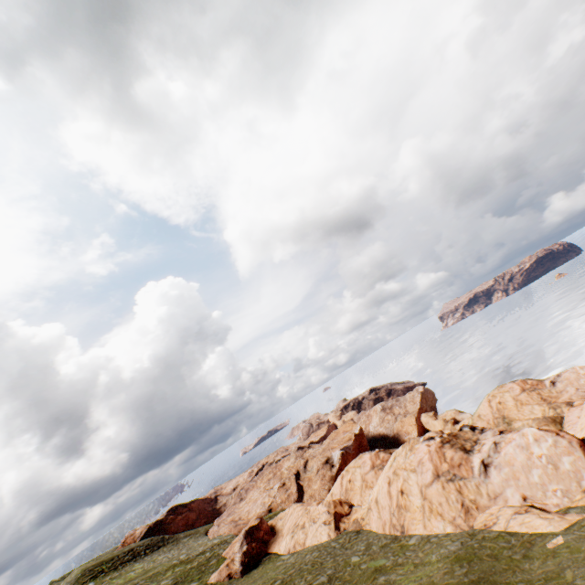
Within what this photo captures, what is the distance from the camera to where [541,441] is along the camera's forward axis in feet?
69.4

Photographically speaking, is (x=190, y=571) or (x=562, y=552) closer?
(x=562, y=552)

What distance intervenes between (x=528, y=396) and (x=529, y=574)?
123 ft

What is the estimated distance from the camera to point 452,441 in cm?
2594

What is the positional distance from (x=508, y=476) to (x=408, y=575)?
403 inches

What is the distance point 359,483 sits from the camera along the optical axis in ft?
124

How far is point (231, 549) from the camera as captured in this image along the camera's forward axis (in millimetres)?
38250

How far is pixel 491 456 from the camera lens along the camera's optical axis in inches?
898

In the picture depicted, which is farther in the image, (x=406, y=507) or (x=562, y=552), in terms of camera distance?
(x=406, y=507)

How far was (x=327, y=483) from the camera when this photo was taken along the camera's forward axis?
50969 mm

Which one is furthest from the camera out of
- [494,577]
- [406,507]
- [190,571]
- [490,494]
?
[190,571]

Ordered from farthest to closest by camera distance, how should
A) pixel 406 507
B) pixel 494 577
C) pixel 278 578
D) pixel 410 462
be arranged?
pixel 410 462, pixel 406 507, pixel 278 578, pixel 494 577

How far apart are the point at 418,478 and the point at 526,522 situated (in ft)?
27.6

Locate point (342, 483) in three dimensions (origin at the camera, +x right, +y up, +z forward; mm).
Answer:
(6765, -25879, 39719)

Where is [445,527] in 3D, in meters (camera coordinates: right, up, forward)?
(11.37, -17.48, 21.72)

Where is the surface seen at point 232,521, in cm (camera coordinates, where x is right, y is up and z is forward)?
(-1144, -4374, 5588)

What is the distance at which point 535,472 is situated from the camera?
20594 mm

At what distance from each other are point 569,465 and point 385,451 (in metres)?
23.9

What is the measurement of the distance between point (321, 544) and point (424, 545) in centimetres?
1210

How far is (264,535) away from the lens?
38969mm

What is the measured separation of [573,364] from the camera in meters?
61.7

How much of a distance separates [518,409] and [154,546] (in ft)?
227

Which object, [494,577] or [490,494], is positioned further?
[490,494]
